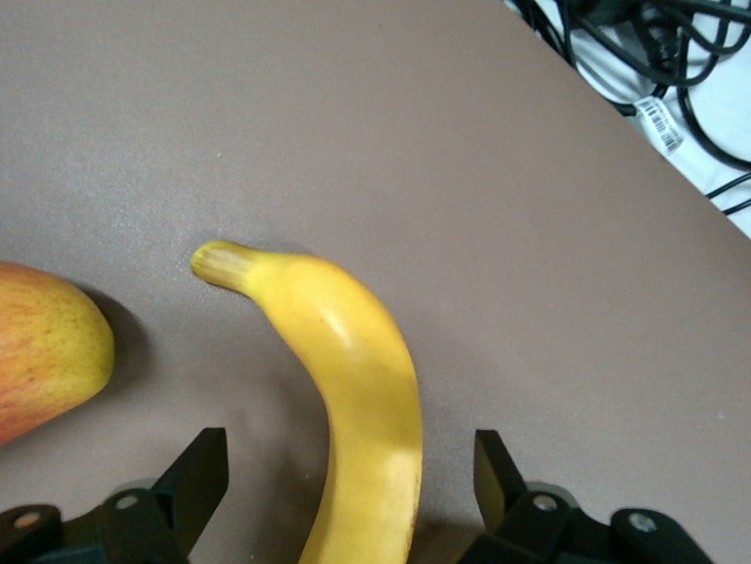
Along the camera's left-right direction, which way would the banana at (337, 328) have to move to get closer to the apple at (55, 334): left or right?
(A) right
(B) left
-> (B) left
If the camera pans left, does the apple at (55, 334) leave the frame earlier or later than whatever is at the centre right now?
(A) earlier
(B) later
-> (B) later
